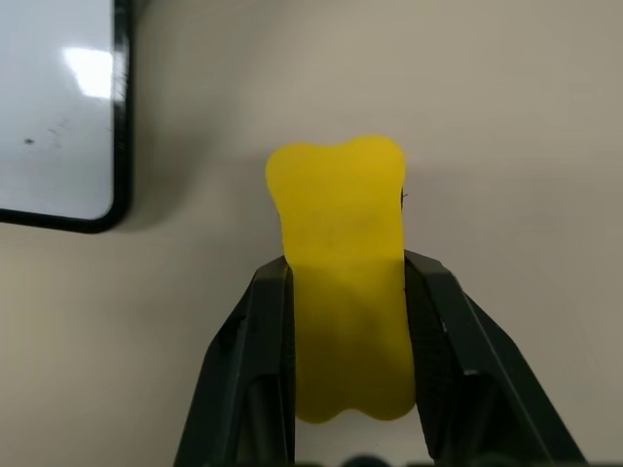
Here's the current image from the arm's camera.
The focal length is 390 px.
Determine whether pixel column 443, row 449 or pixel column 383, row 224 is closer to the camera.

pixel column 443, row 449

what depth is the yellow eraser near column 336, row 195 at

9.1 centimetres

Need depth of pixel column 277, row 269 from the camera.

8.6 centimetres

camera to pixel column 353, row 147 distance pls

9.2 centimetres

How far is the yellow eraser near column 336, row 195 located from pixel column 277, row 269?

2.2 centimetres

